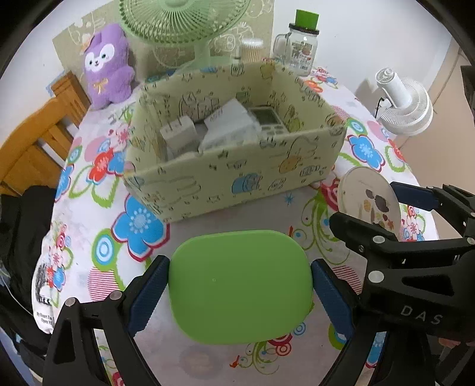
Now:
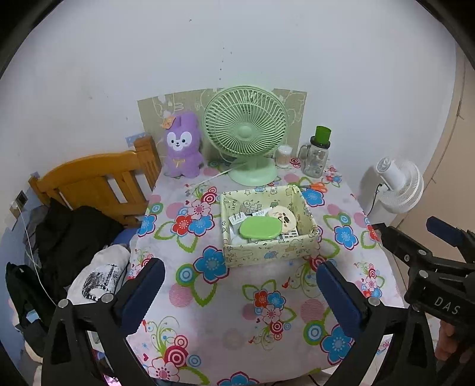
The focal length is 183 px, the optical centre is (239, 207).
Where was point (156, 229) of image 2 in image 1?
[71, 184]
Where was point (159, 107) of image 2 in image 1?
[76, 34]
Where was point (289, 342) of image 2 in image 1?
[304, 355]
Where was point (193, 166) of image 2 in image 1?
[119, 84]
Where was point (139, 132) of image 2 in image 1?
[59, 73]
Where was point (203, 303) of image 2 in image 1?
hidden
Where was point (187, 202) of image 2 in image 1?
[111, 131]
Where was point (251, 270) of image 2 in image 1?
[211, 221]
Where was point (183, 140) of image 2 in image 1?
[103, 55]
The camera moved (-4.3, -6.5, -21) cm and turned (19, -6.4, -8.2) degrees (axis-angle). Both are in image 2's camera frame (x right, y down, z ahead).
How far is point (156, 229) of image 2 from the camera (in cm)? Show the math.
Same point in image 1: (71, 184)
Lens distortion: too large to triangulate
Depth ≈ 47.6 cm
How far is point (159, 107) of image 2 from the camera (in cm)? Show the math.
Same point in image 1: (76, 34)
Lens distortion: too large to triangulate
Depth ≈ 52.0 cm
